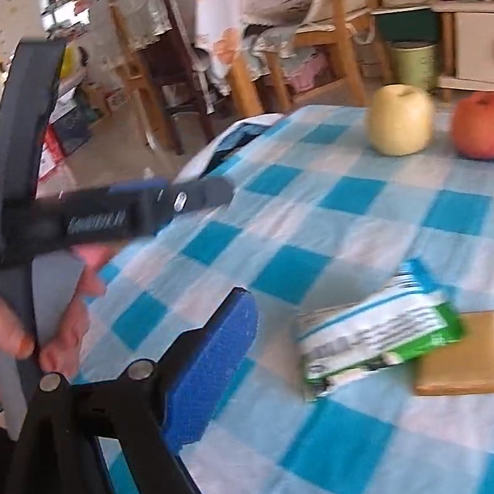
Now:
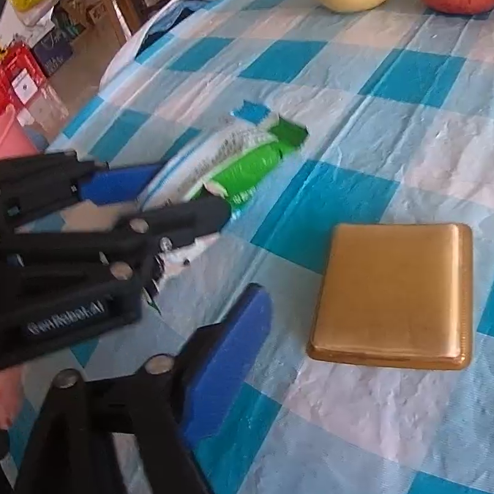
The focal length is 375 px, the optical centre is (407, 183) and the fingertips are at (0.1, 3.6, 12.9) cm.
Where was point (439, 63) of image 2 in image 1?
[475, 202]
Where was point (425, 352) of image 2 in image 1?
[488, 381]
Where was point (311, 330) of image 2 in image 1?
[414, 379]
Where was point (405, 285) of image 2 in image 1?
[471, 346]
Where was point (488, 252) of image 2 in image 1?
out of view
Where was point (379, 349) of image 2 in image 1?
[458, 384]
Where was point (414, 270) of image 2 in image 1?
[475, 337]
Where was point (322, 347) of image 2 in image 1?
[422, 388]
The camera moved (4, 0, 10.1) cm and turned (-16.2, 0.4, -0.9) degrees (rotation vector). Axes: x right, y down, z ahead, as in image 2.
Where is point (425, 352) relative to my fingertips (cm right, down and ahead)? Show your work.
Match in image 1: (488, 381)
Lens distortion: too large to triangulate
Estimated depth ≈ 12.1 cm
Right of the camera ≈ 0.6 cm
Down from the camera ≈ 5.9 cm
Offset = (right, down, depth) − fingertips = (0.6, 5.9, 12.1) − (0.1, 3.6, 12.9) = (0.5, 2.3, -0.8) cm
Between the fingers? no
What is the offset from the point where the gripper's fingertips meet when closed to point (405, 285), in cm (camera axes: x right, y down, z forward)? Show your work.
Match in image 1: (471, 346)
Lens distortion: too large to triangulate
Estimated depth ≈ 13.7 cm
Right of the camera = (x − centre x) × depth / focal length = (405 − 407) × 13.7 / 375 = -0.1 cm
Down from the camera = (y − centre y) × depth / focal length = (285 − 183) × 13.7 / 375 = 3.7 cm
Offset = (right, down, depth) − fingertips = (-0.1, 3.7, 13.7) − (0.1, 3.6, 12.9) = (-0.2, 0.1, 0.8) cm
Between the fingers? maybe
